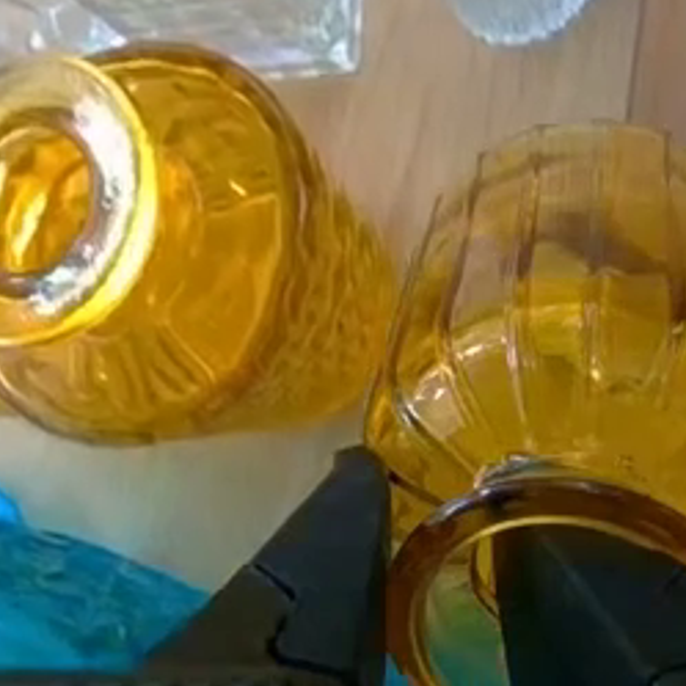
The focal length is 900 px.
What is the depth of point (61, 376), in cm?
14.5
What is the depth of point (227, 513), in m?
0.222
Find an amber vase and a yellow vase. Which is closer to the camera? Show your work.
Amber vase: pixel (579, 403), depth ≈ 9.8 cm
Yellow vase: pixel (152, 263), depth ≈ 13.7 cm
Depths: 9.8 < 13.7
Answer: amber vase
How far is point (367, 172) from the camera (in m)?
0.224
